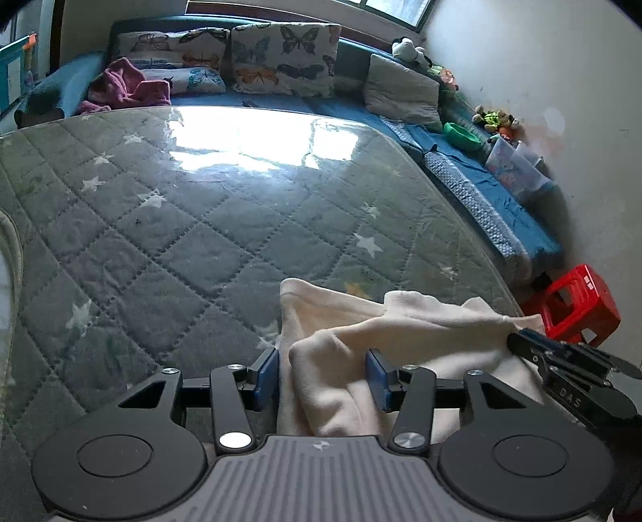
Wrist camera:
| which nearer the cream garment @ 401,321 or the surface at 388,62 | the cream garment @ 401,321 |
| depth at the surface at 387,300 | 8in |
| closest between the surface at 445,49 and the surface at 247,143 | the surface at 247,143 |
| depth at the surface at 271,107 | 47in |
| nearer to lens (the surface at 128,64 / the surface at 361,242) | the surface at 361,242 |
| line length the surface at 247,143 to the cream garment @ 401,321 | 10in |
